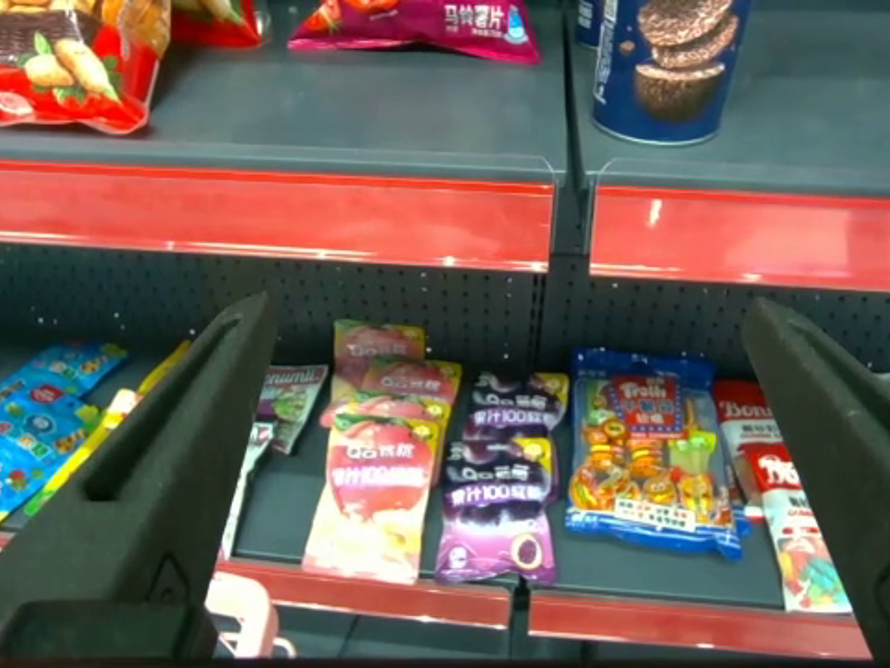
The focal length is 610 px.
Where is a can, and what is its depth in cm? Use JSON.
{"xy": [668, 47], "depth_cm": 26.7}
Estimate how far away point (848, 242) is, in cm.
25.9
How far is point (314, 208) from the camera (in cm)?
28.1
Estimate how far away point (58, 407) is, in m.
0.72
